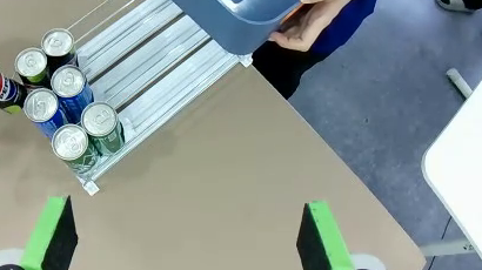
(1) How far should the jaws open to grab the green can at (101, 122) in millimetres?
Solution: 46 millimetres.
